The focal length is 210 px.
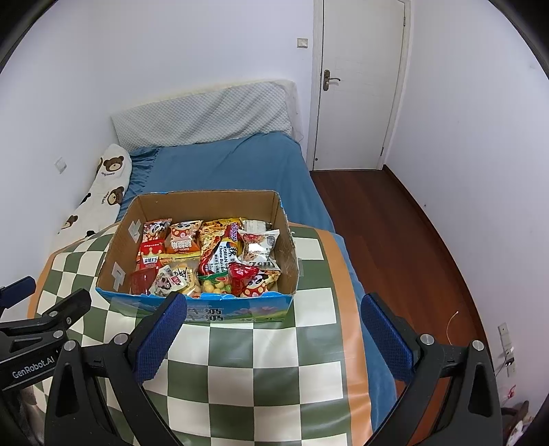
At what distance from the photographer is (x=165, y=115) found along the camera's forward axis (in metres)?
1.287

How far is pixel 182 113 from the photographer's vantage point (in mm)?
1305

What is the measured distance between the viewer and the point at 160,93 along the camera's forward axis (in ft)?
3.853

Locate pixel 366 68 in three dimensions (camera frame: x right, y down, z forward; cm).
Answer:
(76.1, -133.7, 121.9)

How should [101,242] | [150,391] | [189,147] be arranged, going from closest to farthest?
[150,391] < [101,242] < [189,147]

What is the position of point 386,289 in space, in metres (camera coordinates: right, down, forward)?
(0.703, 0.359, 1.149)

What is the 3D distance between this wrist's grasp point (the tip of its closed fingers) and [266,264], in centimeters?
25.1

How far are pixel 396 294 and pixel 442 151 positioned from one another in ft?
3.750

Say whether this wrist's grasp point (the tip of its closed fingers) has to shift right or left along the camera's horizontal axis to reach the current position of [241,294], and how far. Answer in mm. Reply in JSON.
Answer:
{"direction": "left", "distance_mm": 58}

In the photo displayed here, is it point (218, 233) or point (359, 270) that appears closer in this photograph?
point (218, 233)

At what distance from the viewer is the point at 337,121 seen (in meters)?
1.616

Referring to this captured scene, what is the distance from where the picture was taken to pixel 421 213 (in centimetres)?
155.0

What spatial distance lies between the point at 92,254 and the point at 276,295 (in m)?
0.478

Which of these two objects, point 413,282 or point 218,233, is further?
point 413,282

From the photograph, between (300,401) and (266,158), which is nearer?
(300,401)

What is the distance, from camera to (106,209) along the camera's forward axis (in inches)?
37.87

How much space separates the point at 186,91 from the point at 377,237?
5.894 feet

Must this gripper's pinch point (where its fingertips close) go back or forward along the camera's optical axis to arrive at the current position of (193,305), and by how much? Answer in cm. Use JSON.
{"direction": "forward", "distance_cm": 14.7}

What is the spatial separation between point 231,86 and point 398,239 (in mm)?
1692

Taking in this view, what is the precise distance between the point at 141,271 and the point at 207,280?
14.1 cm

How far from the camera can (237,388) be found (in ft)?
0.904

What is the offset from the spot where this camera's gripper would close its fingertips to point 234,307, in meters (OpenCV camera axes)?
(-0.058, 0.072, 0.159)

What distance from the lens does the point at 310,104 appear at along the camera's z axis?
4.844 feet

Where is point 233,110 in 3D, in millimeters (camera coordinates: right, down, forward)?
(-297, -903, 1371)

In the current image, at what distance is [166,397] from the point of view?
9.73 inches

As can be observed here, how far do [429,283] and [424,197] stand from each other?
2.541ft

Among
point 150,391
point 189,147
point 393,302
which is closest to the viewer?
point 150,391
